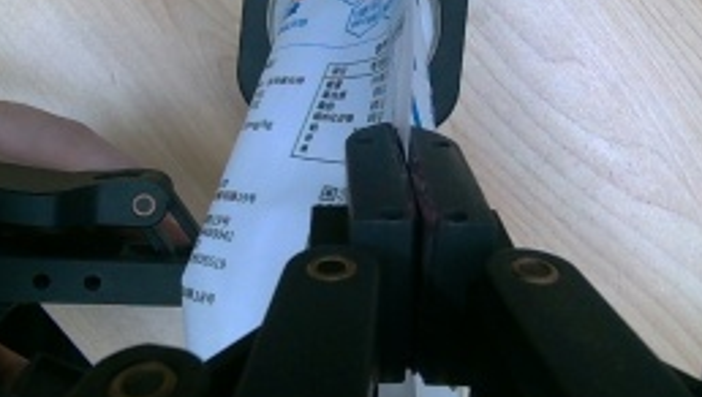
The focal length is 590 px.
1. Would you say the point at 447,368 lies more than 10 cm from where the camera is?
no
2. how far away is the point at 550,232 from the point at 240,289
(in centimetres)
roughly 19.8 cm
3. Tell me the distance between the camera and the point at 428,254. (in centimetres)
roughly 8.1 cm
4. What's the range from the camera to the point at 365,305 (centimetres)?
roughly 6.7 cm
